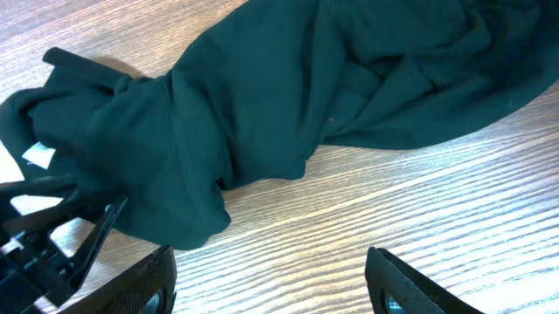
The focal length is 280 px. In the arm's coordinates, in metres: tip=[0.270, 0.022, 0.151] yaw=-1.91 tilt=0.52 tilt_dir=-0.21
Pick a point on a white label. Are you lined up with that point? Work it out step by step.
White label: at (37, 155)
Spot straight below the gripper: (290, 211)
Offset right in the image ~ -0.220 m
Offset up in the image ~ 0.046 m
Image right, in the arm's axes = (cos(yaw), sin(yaw)) = (cos(-1.91), sin(-1.91)) = (-0.333, -0.943)
Image up, in the arm's axes = (-sin(yaw), cos(yaw)) = (0.943, -0.333)
Move = offset right * image right + offset up * image up = -0.220 * (-0.333, -0.943) + 0.046 * (0.943, -0.333) = (0.117, 0.192) m
Target = tip + move = (0.270, 0.022) + (0.117, 0.192) = (0.387, 0.214) m
Distance to move = sqrt(0.117**2 + 0.192**2) = 0.225 m
Lined up (within 0.02 m)? 0.225 >= 0.02, so no
